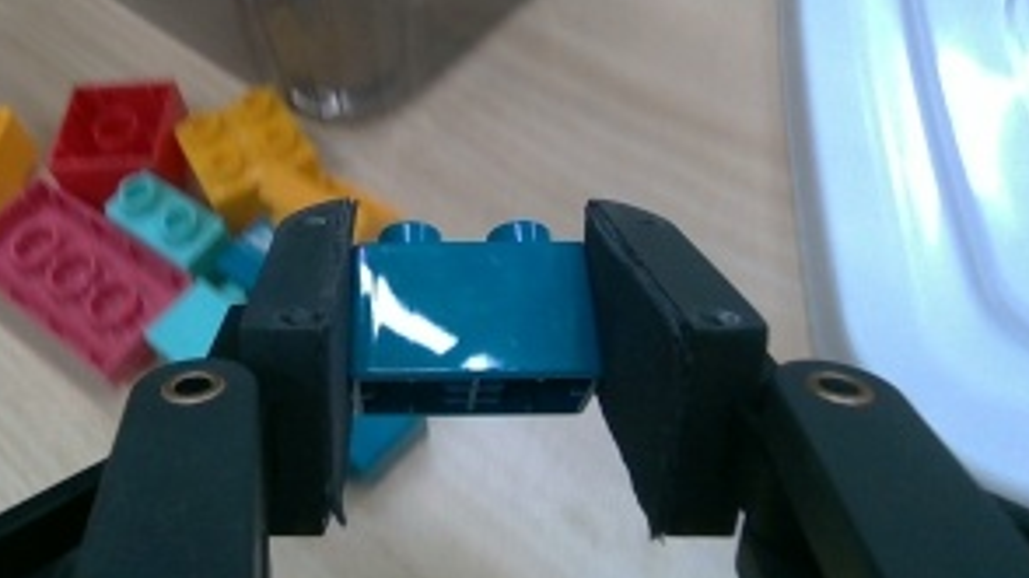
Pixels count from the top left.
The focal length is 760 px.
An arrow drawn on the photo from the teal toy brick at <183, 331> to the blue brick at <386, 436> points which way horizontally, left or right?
right
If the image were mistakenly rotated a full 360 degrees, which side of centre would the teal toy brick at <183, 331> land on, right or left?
left
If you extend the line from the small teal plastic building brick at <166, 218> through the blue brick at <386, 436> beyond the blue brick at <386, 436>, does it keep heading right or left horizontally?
right
